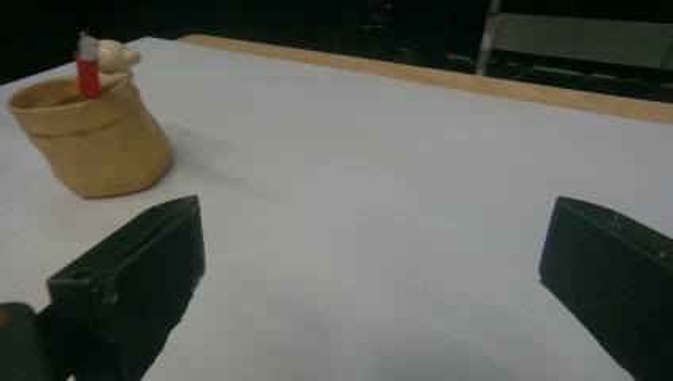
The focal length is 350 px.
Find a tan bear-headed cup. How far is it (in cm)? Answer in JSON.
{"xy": [99, 138], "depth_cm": 23.7}
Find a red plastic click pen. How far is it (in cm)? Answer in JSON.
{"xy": [88, 46], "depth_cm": 20.6}
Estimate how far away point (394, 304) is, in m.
0.19
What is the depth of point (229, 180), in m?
0.28
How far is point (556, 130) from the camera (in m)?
0.31
